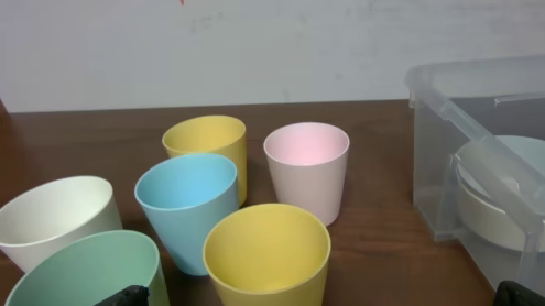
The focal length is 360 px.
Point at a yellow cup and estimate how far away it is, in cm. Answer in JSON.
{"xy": [269, 242], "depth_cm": 25.3}
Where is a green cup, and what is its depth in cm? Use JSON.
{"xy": [109, 262], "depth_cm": 23.3}
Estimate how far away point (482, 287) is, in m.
0.284
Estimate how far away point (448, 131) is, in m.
0.264
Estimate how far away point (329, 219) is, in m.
0.348
